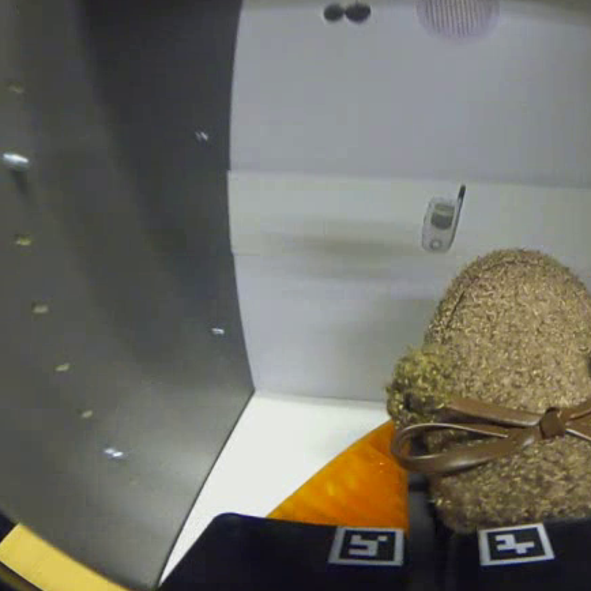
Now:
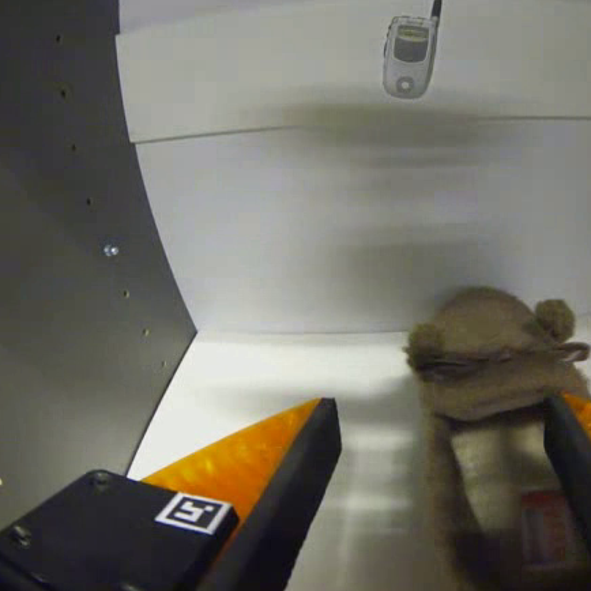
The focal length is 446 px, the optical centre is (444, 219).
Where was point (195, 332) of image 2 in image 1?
[254, 391]
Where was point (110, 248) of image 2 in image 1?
[218, 329]
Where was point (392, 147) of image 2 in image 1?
[424, 281]
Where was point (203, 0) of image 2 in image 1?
[298, 159]
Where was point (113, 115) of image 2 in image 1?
[223, 231]
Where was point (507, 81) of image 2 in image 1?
[506, 241]
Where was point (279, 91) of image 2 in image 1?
[349, 236]
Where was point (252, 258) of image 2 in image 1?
[311, 345]
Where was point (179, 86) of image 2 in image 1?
[274, 219]
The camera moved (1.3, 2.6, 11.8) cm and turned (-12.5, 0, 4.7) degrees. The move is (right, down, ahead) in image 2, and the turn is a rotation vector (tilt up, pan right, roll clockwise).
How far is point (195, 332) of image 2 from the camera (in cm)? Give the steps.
Same point in image 1: (254, 391)
Lens distortion: too large to triangulate
Depth ≈ 28.9 cm
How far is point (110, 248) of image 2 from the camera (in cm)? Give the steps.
Same point in image 1: (218, 329)
Lens distortion: too large to triangulate
Depth ≈ 20.1 cm
